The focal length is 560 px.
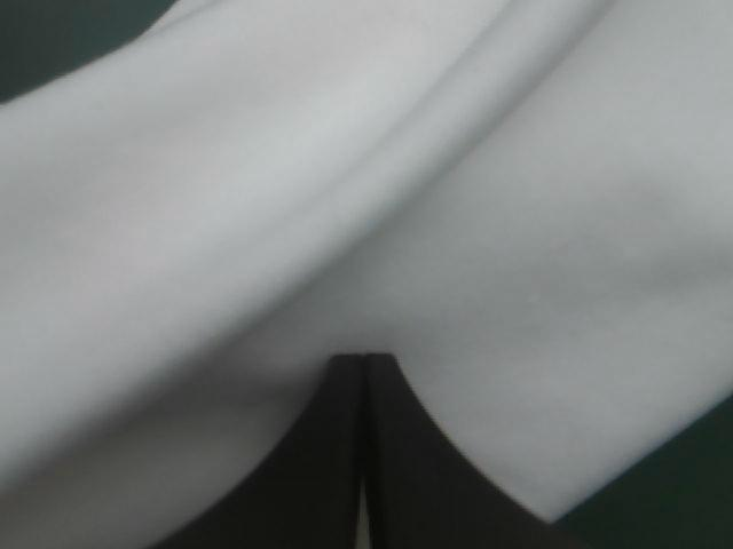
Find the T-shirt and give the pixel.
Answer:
(343, 170)

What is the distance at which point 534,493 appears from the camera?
5.31 inches

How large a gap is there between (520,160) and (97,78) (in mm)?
92

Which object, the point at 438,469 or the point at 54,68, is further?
the point at 54,68

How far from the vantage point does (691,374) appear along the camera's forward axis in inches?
5.44

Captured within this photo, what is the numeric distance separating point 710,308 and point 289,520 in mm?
120

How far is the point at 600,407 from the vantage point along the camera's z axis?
0.441 feet

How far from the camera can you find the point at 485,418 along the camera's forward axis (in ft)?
0.430

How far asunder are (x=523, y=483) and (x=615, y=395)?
0.030 meters

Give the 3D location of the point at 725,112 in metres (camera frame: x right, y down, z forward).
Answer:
(0.086, -0.032, 0.135)

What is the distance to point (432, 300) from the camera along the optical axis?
127 millimetres

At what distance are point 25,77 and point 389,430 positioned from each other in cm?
10.4

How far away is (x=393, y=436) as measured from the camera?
8.4 centimetres

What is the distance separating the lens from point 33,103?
0.379 feet

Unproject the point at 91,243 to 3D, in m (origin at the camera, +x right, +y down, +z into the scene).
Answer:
(-0.054, -0.001, 0.113)

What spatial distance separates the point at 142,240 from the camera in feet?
0.374
